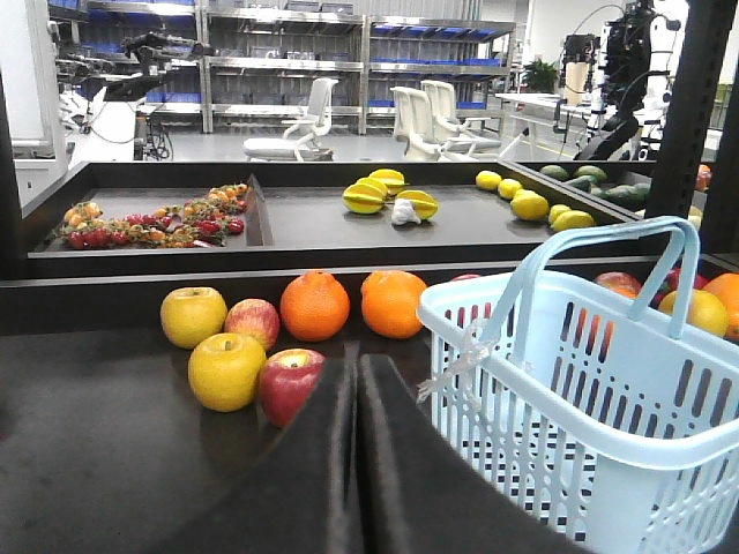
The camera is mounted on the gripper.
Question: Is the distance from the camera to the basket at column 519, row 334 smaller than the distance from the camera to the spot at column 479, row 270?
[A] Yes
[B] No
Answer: [A] Yes

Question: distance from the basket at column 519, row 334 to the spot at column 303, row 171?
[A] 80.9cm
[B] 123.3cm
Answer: [B] 123.3cm

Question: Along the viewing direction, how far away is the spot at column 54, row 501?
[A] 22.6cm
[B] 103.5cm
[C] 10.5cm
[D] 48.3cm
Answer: [D] 48.3cm

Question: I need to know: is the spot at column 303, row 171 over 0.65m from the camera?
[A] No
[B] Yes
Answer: [B] Yes

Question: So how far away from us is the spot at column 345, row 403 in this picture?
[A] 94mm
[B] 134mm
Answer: [A] 94mm

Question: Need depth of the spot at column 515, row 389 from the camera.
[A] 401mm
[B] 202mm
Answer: [A] 401mm

